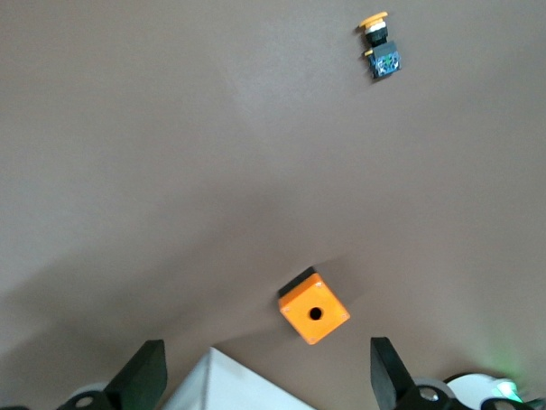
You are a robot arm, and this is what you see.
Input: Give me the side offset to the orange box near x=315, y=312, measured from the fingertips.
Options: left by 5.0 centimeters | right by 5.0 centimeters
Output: right by 5.0 centimeters
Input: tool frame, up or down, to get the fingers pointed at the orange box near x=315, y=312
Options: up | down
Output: down
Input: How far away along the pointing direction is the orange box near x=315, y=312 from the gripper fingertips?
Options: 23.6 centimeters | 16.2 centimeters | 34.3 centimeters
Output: 34.3 centimeters
